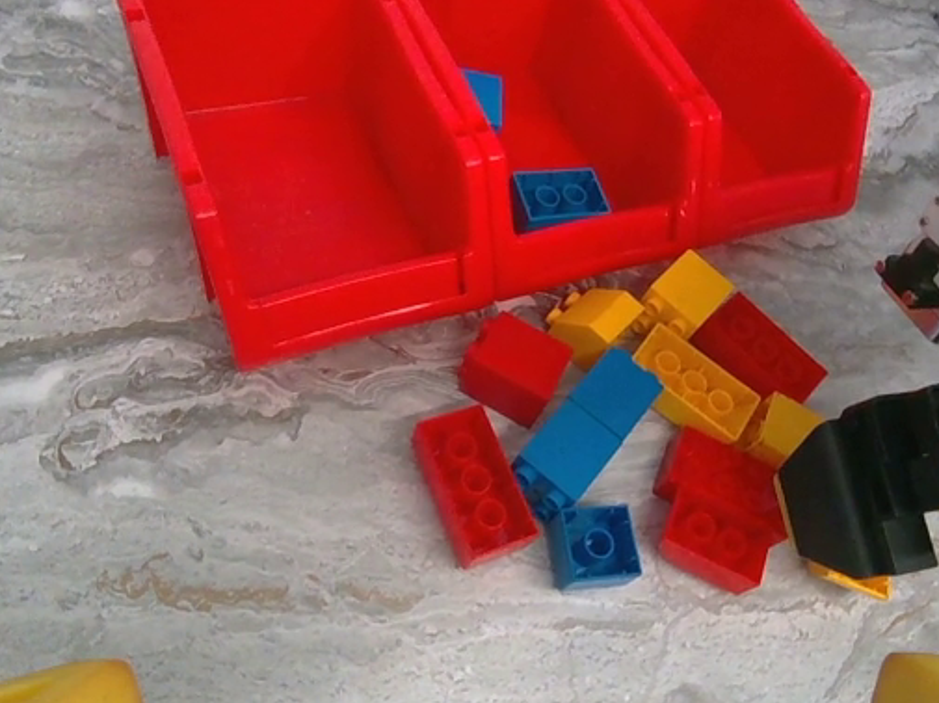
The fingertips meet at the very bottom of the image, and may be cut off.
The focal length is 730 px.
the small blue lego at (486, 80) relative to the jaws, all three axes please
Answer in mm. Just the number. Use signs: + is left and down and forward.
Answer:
[9, -70, 368]
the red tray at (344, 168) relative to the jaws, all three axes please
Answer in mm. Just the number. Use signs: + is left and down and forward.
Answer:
[84, -28, 340]
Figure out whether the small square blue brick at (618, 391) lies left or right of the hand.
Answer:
right
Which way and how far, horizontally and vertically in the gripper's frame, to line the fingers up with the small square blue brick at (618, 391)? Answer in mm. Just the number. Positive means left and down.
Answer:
[-53, 58]
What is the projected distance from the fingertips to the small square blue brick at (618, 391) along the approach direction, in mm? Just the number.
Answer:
240
